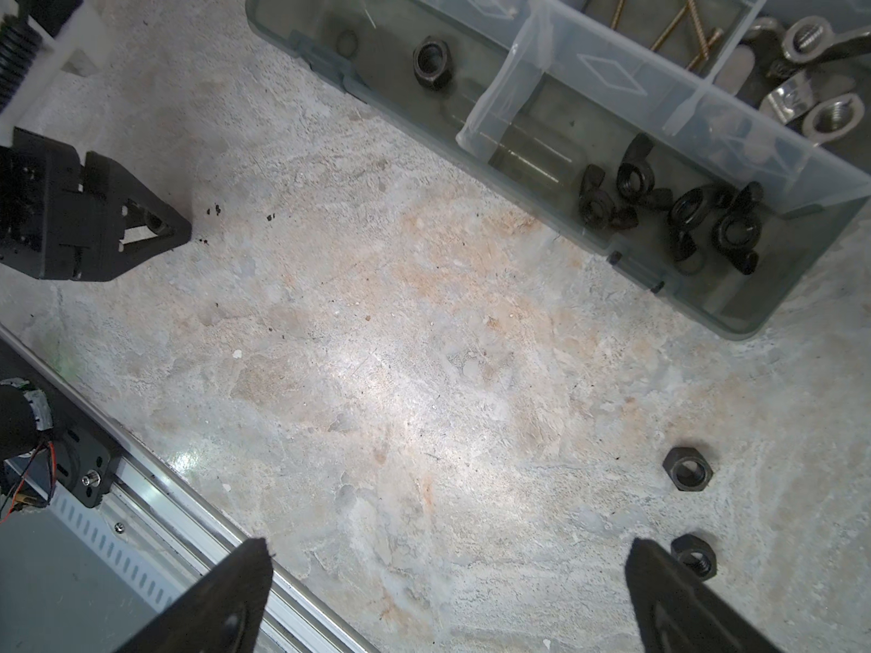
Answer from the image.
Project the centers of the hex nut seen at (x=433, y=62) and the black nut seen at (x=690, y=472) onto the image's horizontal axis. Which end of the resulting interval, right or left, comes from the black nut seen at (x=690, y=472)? right
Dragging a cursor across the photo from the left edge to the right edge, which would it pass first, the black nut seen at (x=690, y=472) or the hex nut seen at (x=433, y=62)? the hex nut
